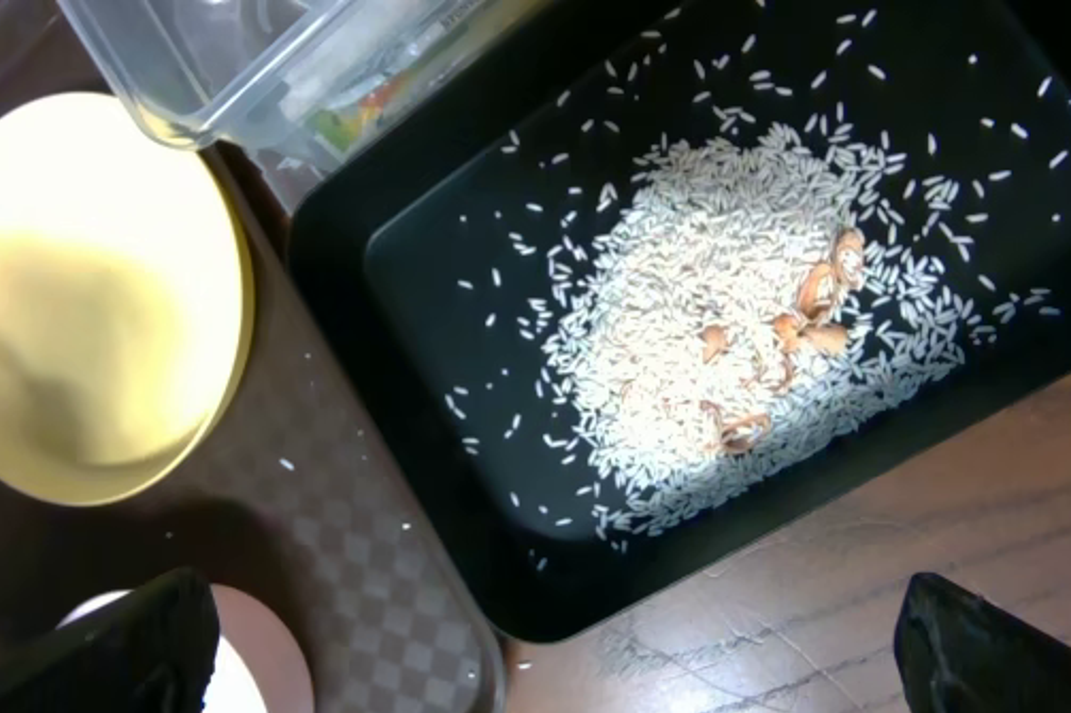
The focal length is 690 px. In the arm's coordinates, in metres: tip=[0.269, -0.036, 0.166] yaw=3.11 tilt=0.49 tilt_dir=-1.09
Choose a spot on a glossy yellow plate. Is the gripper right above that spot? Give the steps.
Glossy yellow plate: at (81, 286)
Spot straight below the gripper: (665, 470)
Error right in the picture ~ -0.276 m
Error up in the picture ~ 0.077 m
Picture right, in the arm's axes = (cos(yaw), sin(yaw)) = (cos(3.11), sin(3.11)) = (-1.000, 0.032)
Picture up, in the arm's axes = (-sin(yaw), cos(yaw)) = (-0.032, -1.000)
Move = error right * picture right + error up * picture up = -0.276 * (-1.000, 0.032) + 0.077 * (-0.032, -1.000) = (0.274, -0.086) m
Goal = tip + move = (0.269, -0.036) + (0.274, -0.086) = (0.543, -0.122) m
Length of the move = sqrt(0.274**2 + (-0.086)**2) = 0.287 m
Lined up (within 0.02 m)? 0.287 >= 0.02, so no
